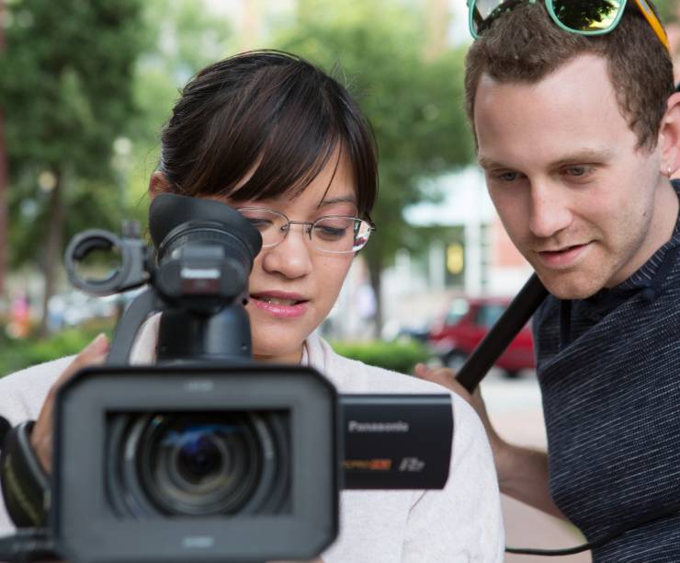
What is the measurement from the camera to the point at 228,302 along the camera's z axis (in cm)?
158

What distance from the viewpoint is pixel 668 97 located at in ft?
8.02

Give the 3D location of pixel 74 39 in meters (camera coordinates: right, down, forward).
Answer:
(-4.04, -3.69, 16.09)

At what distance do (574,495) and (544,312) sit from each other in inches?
22.3

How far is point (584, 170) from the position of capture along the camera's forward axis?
7.39 ft

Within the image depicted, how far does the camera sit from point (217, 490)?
1.46 m

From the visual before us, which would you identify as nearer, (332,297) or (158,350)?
(158,350)

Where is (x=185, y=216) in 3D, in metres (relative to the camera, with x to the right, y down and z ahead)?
(-0.25, -0.11, 1.73)

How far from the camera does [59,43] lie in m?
16.1

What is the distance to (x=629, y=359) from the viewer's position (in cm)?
246

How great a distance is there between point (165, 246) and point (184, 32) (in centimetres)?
2543

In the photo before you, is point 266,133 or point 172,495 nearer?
point 172,495

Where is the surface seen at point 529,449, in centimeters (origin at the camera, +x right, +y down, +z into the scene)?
(55, 49, 305)

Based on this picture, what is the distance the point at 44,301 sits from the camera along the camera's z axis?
733 inches

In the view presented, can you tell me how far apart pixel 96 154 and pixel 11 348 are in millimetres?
3999

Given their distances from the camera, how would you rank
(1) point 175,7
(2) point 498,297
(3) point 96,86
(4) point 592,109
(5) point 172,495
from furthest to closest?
(1) point 175,7 → (2) point 498,297 → (3) point 96,86 → (4) point 592,109 → (5) point 172,495

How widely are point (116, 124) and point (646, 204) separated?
15.0m

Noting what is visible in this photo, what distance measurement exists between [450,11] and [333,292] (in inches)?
816

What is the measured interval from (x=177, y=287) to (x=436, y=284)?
37.1 m

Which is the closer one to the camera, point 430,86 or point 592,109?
point 592,109

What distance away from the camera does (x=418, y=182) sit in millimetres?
18562

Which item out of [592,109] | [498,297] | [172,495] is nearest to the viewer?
[172,495]

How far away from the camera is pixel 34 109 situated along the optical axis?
1606 cm
